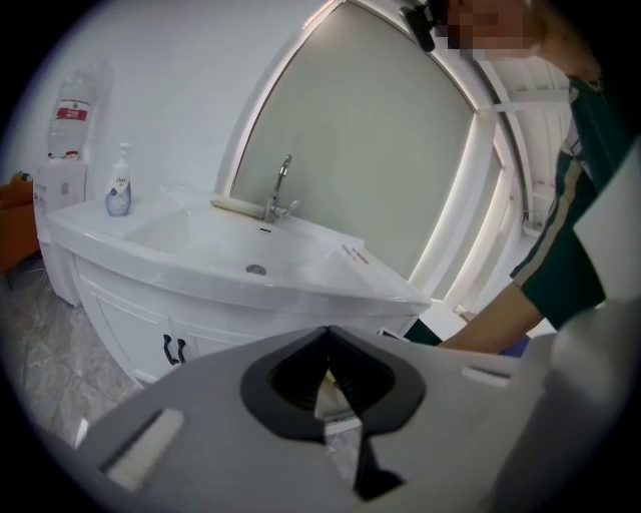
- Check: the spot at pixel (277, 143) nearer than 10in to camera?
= Nope
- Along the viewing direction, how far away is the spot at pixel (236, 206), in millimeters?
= 520
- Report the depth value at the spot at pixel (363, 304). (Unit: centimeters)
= 28.9
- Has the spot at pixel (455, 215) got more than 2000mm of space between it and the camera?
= Nope
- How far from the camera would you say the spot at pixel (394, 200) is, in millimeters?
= 916
